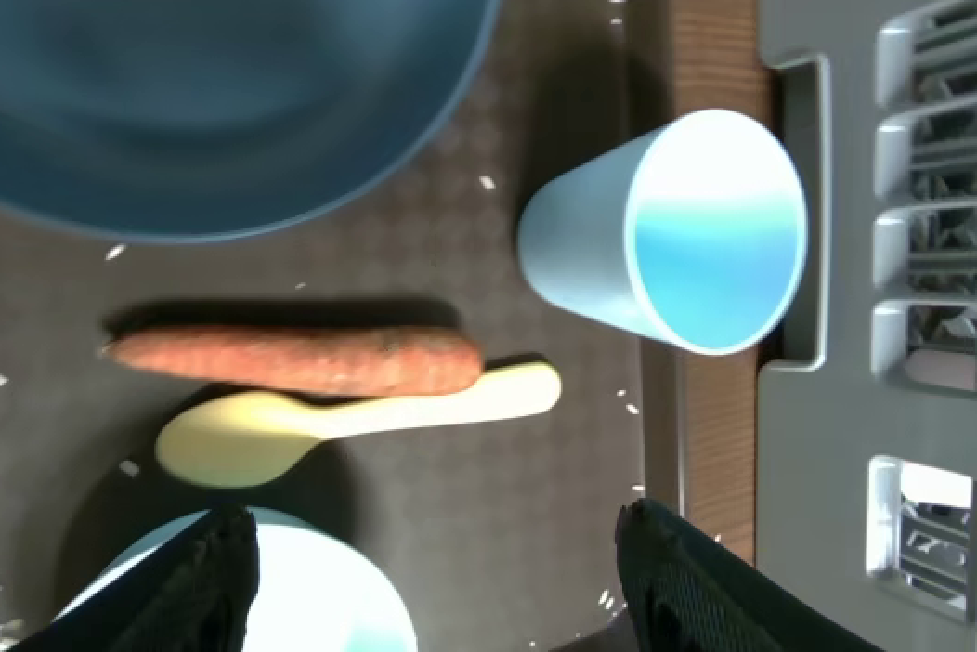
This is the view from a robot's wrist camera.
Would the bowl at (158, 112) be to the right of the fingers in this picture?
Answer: No.
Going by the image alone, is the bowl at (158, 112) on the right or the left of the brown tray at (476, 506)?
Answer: left
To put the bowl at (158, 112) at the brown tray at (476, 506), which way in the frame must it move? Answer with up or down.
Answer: down
